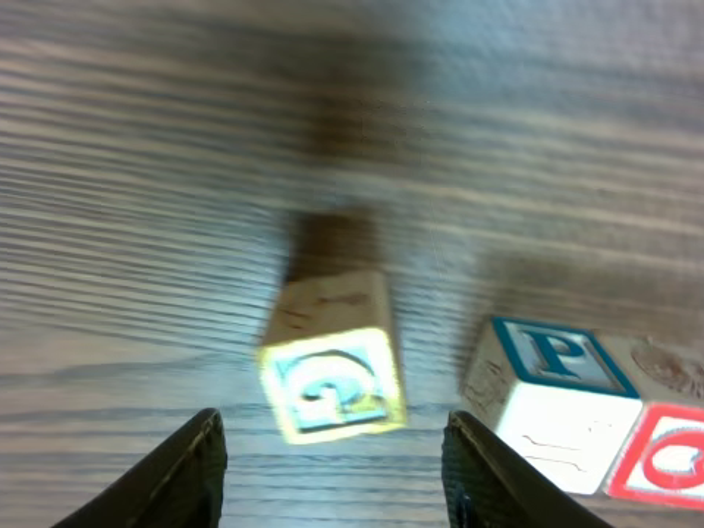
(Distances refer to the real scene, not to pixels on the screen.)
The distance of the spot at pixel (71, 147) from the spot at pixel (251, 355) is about 7.4 centimetres.
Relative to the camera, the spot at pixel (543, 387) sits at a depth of 10.7 centimetres.
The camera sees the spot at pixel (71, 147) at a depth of 11.6 centimetres.
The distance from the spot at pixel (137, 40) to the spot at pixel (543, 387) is 12.1 centimetres.
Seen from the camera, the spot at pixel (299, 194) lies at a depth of 12.1 centimetres.
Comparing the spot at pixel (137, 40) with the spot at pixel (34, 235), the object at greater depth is the spot at pixel (34, 235).
